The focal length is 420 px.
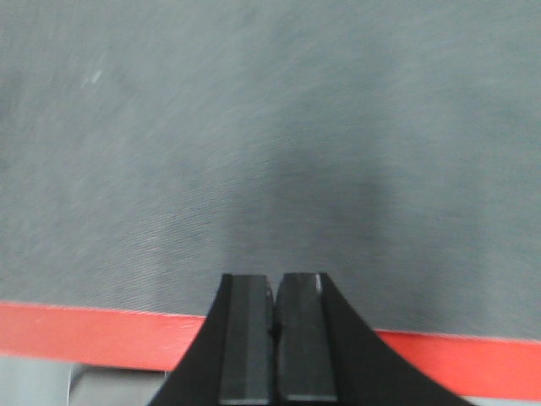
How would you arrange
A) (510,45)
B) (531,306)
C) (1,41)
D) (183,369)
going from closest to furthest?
(183,369)
(531,306)
(510,45)
(1,41)

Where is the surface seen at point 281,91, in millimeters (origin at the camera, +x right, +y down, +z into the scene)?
(6, -57, 246)

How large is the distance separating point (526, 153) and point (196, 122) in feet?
0.601

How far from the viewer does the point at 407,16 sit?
0.811 ft

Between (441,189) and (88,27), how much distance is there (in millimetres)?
234

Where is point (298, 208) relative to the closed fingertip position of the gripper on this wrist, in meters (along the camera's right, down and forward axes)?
(0.016, -0.019, 0.113)

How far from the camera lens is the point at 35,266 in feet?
0.795

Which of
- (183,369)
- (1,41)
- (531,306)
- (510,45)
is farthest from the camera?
(1,41)

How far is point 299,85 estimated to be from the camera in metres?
0.246

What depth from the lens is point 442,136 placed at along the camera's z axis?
232mm

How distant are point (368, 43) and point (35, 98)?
205 millimetres

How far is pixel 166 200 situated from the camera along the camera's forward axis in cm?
24.1

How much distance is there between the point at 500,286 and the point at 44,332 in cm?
24.4

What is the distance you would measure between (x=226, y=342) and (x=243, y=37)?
0.209 meters

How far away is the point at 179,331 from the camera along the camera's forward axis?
228mm

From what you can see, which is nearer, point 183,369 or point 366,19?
point 183,369

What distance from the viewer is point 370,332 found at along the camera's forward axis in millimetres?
87

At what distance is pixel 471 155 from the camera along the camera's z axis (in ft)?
0.750

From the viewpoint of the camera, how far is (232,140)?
0.244 meters

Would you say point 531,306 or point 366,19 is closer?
point 531,306

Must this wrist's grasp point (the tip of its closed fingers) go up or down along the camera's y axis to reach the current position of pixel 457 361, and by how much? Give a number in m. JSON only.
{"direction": "down", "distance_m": 0.058}

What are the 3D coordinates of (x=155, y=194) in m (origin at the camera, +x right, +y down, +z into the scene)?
(-0.066, 0.003, 0.243)

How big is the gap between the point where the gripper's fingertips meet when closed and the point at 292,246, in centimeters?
11.0

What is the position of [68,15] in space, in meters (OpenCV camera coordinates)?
(-0.128, -0.110, 0.268)

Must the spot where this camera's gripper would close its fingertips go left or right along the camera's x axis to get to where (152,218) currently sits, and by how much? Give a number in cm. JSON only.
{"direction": "left", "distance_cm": 6.7}

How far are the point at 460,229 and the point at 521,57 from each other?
0.342 ft
